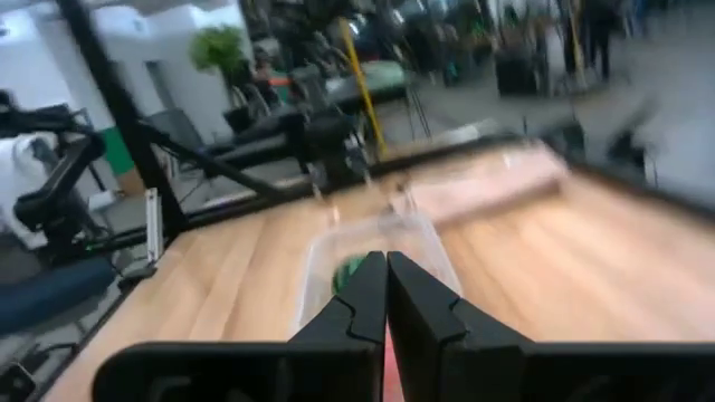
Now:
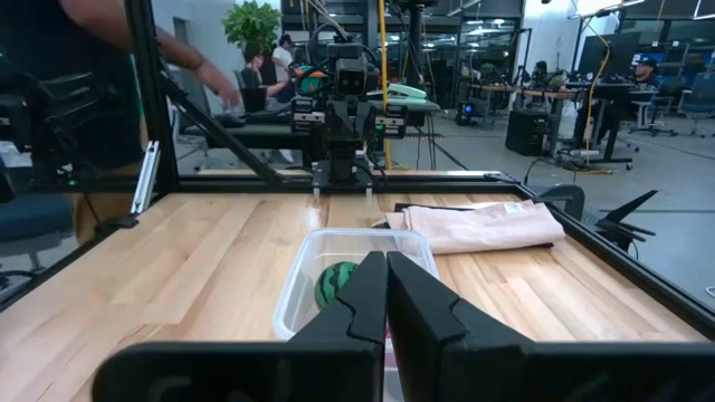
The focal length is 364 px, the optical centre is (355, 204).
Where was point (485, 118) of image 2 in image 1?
[472, 72]
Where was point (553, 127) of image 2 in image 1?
[542, 63]
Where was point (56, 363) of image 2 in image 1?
out of view
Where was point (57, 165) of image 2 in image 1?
[70, 236]
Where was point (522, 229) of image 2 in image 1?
[525, 179]
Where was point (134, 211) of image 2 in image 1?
[151, 260]
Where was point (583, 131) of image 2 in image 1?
[574, 58]
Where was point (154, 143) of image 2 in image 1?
[152, 190]
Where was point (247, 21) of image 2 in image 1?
[210, 46]
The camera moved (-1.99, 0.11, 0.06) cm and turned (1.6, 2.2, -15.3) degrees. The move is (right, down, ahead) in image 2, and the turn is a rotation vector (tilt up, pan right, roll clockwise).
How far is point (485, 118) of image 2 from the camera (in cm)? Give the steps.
Same point in image 1: (472, 72)
Lens distortion: small
Without the rotation = (472, 72) rotated by (-1.6, -2.2, 15.3) degrees = (485, 118)
Parallax in x = 485 − 485 = 0 px, too small to triangulate
Estimated depth ≈ 526.1 cm
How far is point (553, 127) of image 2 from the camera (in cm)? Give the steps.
Same point in image 1: (542, 63)
Lens distortion: small
Without the rotation = (542, 63) rotated by (-1.6, -2.2, 15.3) degrees = (551, 128)
Parallax in x = 551 − 553 = -2 px, too small to triangulate
Estimated depth ≈ 446.9 cm
